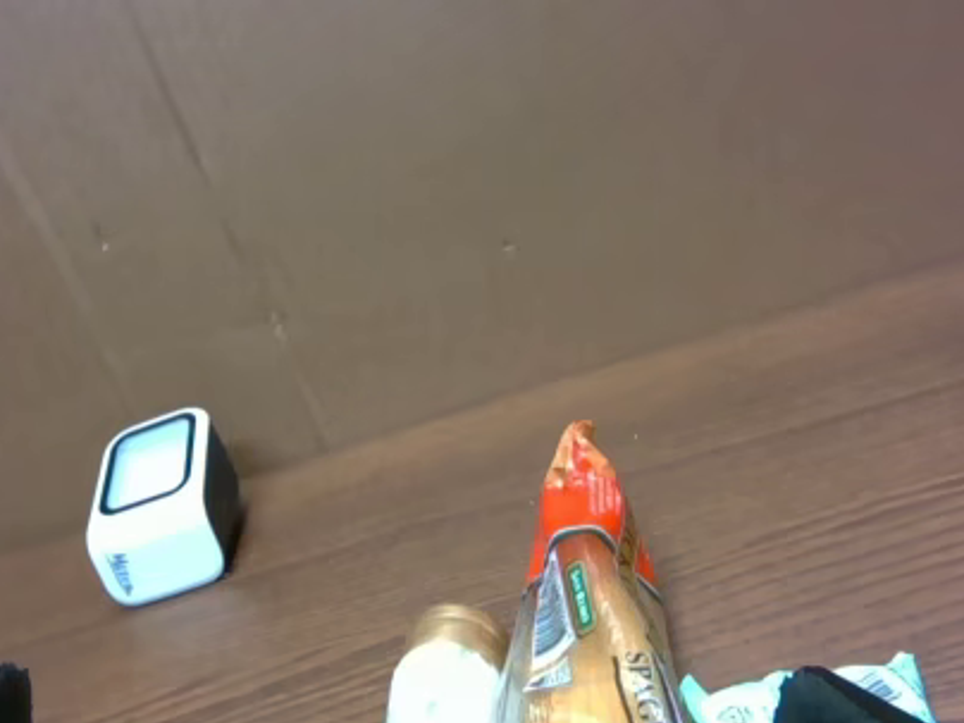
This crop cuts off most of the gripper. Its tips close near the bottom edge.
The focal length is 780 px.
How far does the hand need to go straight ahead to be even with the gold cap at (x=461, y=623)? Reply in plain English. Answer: The fingertips would draw even with the gold cap at (x=461, y=623) after a forward move of 19.9cm.
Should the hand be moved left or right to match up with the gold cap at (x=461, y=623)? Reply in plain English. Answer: The gold cap at (x=461, y=623) is positioned to the gripper's right.
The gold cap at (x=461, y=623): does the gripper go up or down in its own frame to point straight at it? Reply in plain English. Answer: To aim directly at the gold cap at (x=461, y=623), the end effector must shift, in its own frame, down.
